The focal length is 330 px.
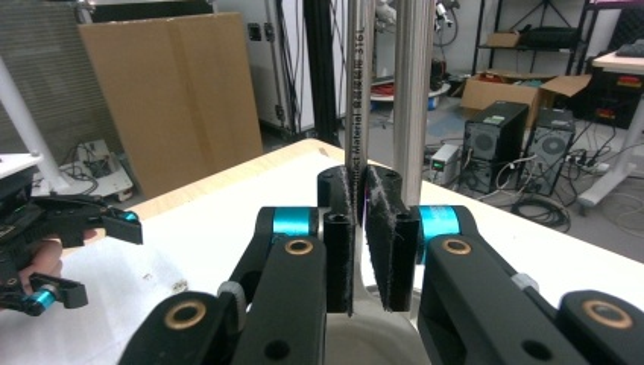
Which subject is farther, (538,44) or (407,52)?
(538,44)

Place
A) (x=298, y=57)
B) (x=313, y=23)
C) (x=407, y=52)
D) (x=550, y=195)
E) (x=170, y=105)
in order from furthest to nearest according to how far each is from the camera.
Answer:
(x=170, y=105)
(x=550, y=195)
(x=298, y=57)
(x=313, y=23)
(x=407, y=52)

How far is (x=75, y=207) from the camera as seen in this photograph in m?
0.318

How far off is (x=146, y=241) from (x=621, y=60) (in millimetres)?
1549

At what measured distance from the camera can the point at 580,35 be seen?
7.399 feet

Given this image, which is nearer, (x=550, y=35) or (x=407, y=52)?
(x=407, y=52)

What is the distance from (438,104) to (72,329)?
3.043m

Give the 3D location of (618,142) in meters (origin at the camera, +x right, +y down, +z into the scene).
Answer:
(1.765, -0.236, 1.947)

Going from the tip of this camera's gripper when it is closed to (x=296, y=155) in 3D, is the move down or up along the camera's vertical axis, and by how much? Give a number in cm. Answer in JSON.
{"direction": "up", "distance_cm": 6.0}

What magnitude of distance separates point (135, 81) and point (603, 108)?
285.4cm

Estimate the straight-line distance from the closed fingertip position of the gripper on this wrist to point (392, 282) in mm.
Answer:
37

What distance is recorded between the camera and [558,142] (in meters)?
1.439

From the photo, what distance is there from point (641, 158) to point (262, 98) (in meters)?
2.260

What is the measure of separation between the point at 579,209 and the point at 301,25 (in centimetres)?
146.4

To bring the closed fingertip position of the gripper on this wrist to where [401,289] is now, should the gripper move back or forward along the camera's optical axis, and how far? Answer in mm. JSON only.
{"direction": "back", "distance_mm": 30}

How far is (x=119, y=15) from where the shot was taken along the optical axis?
1617 millimetres

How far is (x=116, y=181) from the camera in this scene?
1867mm

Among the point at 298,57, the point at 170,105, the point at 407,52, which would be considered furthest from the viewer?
the point at 170,105

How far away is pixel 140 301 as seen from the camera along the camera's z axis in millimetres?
360

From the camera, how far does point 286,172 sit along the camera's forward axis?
1.988 feet

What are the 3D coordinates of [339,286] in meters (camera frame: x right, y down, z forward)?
(0.004, 0.026, 0.082)

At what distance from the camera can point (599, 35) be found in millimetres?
2372

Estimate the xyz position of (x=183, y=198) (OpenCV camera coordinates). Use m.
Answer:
(-0.240, 0.029, 0.570)

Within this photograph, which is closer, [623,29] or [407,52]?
[407,52]

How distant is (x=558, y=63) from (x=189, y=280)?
3173mm

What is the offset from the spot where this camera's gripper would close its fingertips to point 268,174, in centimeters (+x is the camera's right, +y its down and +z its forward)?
(-10.7, -2.1, 49.1)

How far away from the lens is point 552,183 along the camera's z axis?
1.519 meters
